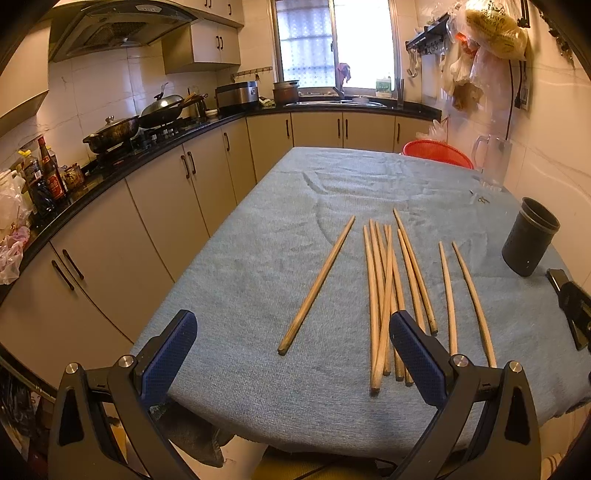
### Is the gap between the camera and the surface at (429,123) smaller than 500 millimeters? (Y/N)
N

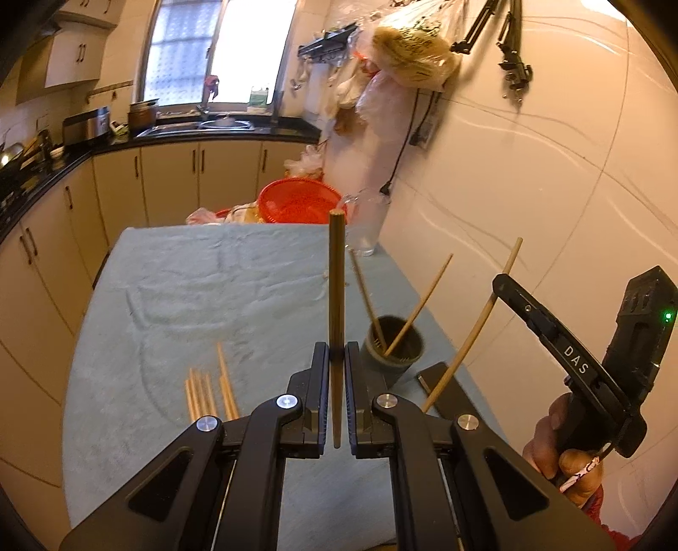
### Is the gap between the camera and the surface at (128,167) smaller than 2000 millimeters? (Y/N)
Y

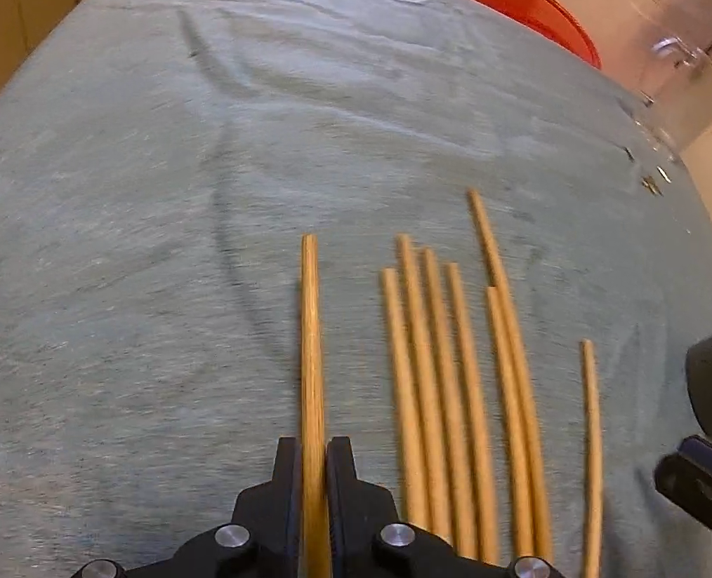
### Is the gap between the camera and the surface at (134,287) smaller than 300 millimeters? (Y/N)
Y

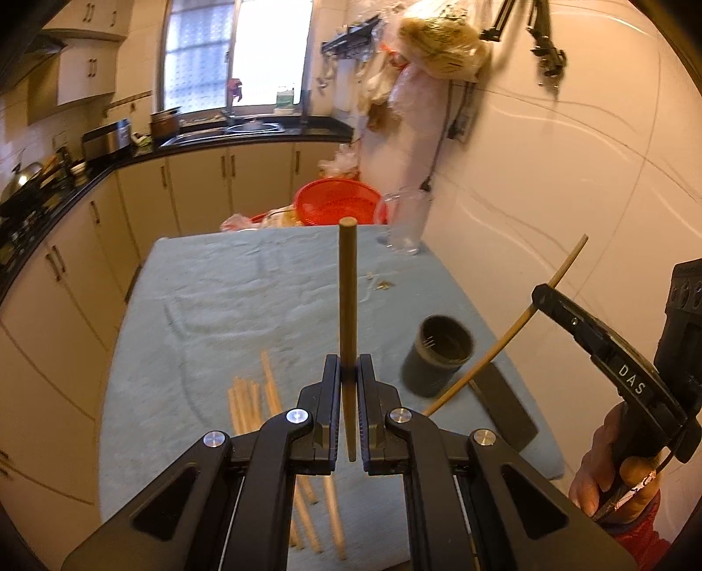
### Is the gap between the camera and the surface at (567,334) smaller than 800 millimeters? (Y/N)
Y

